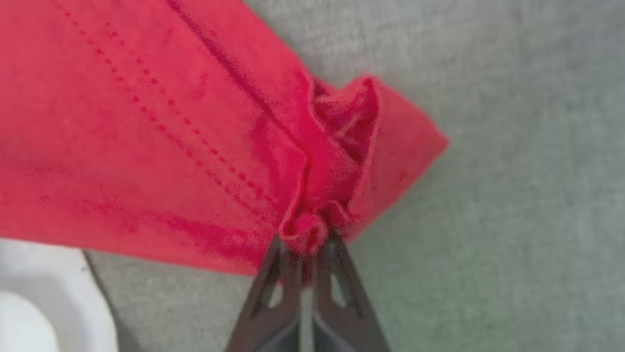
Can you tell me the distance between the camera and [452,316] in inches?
4.16

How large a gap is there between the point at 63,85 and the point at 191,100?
30mm

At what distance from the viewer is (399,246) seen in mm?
106

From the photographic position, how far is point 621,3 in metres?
0.10

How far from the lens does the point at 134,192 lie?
0.354 ft

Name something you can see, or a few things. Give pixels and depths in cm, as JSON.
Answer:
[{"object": "garment", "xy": [353, 152], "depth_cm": 9.8}]

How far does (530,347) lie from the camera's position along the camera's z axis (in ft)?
0.34

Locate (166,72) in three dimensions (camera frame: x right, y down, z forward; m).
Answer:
(-0.031, -0.022, 0.103)

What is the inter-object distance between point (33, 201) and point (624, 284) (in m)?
0.13

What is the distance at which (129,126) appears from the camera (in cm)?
10.5

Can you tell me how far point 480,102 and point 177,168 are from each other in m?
0.07

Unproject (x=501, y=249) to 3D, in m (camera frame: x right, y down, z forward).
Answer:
(0.040, 0.016, 0.103)

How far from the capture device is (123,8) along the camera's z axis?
10.4cm

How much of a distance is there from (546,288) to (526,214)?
1.7 cm

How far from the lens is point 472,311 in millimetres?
105
